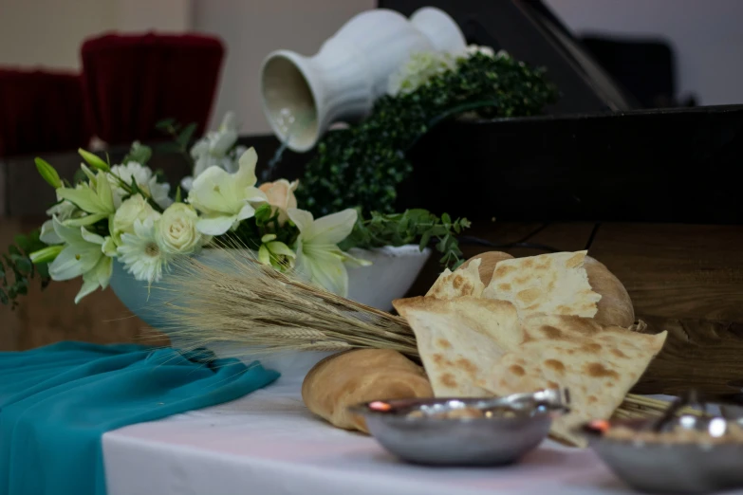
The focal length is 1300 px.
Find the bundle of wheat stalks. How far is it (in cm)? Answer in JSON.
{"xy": [289, 317], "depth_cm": 131.8}
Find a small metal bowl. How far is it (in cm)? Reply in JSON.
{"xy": [461, 432], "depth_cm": 109.0}
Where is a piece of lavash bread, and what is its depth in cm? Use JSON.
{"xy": [527, 356], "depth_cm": 123.6}
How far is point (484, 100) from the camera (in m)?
1.844
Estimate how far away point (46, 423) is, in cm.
132.2
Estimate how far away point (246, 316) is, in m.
1.323
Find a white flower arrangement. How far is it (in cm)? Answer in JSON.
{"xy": [184, 223], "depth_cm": 146.7}
